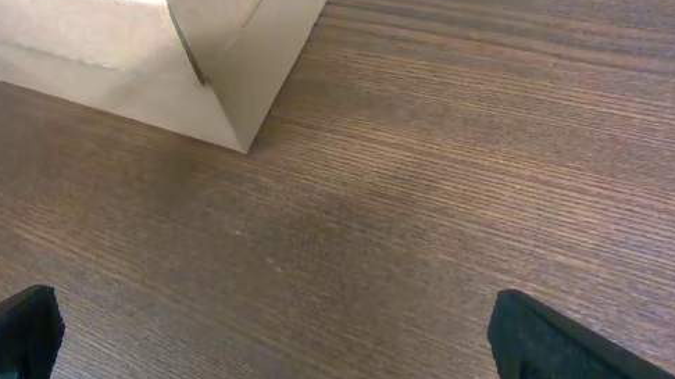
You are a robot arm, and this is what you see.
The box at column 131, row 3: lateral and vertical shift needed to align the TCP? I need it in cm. 5cm to the left, 5cm up
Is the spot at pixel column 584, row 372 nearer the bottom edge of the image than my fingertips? yes
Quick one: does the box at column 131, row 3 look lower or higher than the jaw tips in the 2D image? higher
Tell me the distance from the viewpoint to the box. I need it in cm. around 15cm
